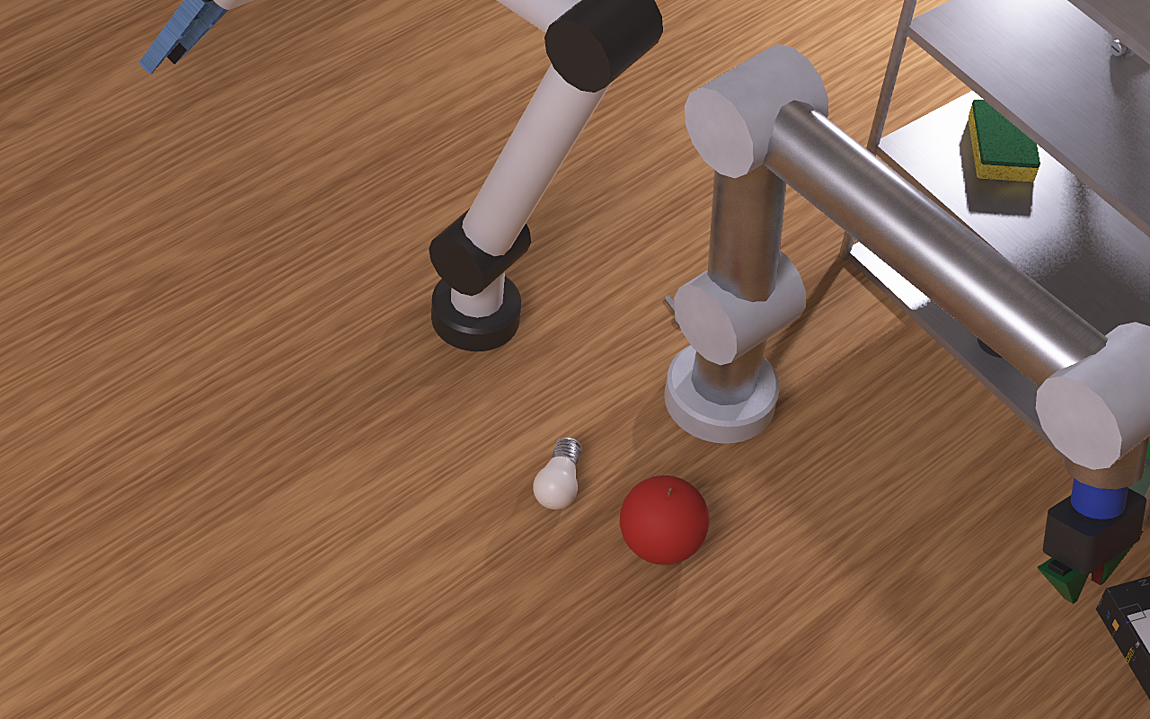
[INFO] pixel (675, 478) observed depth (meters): 1.98
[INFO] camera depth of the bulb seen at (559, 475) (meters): 2.01
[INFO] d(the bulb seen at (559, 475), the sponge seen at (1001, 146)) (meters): 0.56
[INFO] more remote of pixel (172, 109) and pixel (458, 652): pixel (172, 109)
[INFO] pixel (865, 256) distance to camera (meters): 2.27
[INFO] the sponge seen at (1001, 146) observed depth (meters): 2.13
